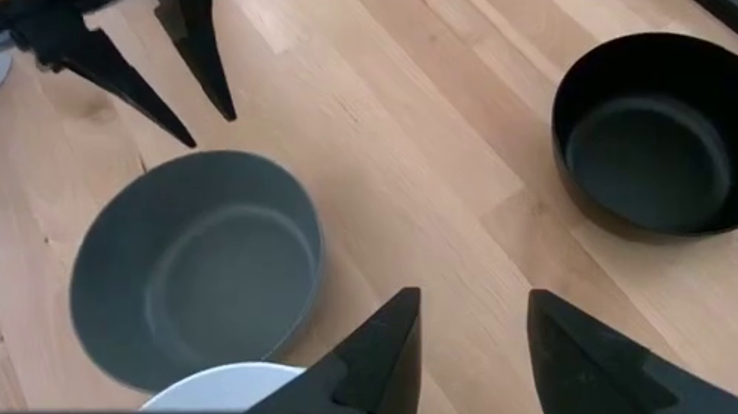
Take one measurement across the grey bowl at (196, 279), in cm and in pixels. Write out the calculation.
Real size ~ 16.4 cm
Edge pixels: (71, 303), (320, 228)
Apparent size = sqrt((320 - 71)**2 + (303 - 228)**2) = 260 px
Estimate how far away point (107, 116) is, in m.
0.426
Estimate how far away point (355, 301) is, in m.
0.347
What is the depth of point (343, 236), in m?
0.367
